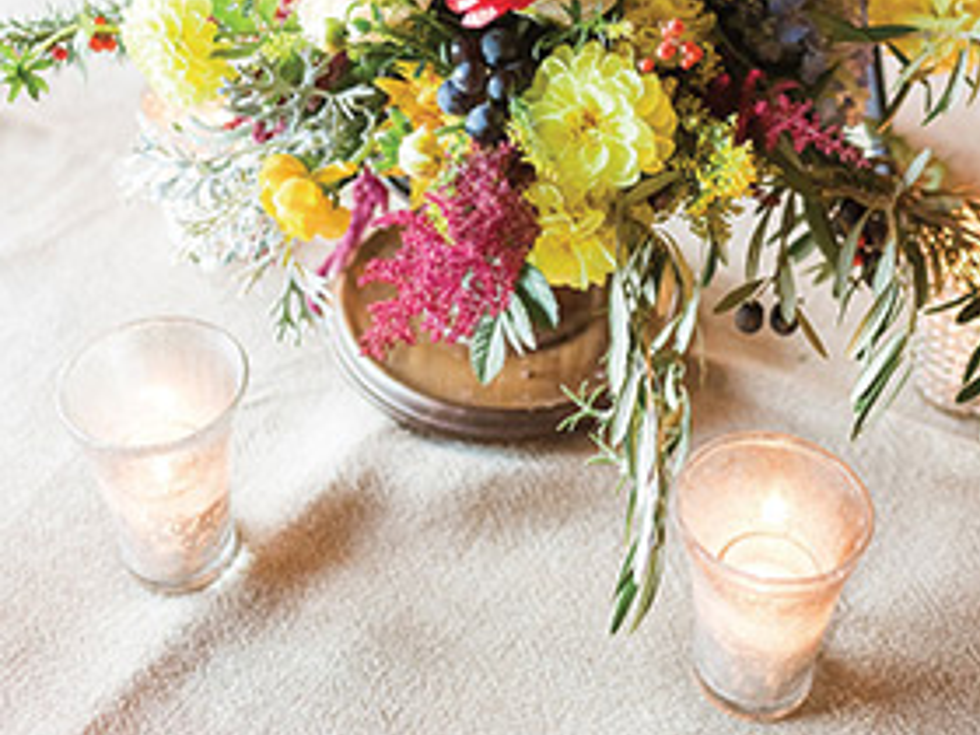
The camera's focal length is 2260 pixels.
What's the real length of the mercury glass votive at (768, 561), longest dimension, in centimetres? 11cm
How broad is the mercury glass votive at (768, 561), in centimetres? 7cm
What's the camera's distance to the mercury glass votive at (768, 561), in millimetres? 934mm
